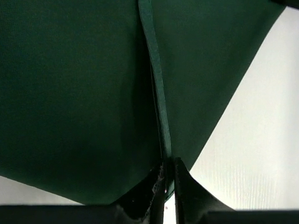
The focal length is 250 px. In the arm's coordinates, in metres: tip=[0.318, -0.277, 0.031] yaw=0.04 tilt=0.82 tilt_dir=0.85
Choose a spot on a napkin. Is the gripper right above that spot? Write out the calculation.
Napkin: pixel (61, 73)
Where the gripper would land: (153, 152)
Gap right in the image ≈ -0.050 m
Gap up in the image ≈ 0.054 m
Image right, in the arm's axes = (cos(yaw), sin(yaw)) = (cos(0.04), sin(0.04)) = (0.999, 0.040)
Image up, in the arm's axes = (-sin(yaw), cos(yaw)) = (-0.040, 0.999)
Move = gap right × image right + gap up × image up = -0.050 × (0.999, 0.040) + 0.054 × (-0.040, 0.999) = (-0.052, 0.052) m
New position = tip + move = (0.318, -0.277) + (-0.052, 0.052) = (0.266, -0.225) m
Distance to move = √((-0.052)² + 0.052²) = 0.074 m
Lined up (within 0.02 m)? 0.074 ≥ 0.02, so no
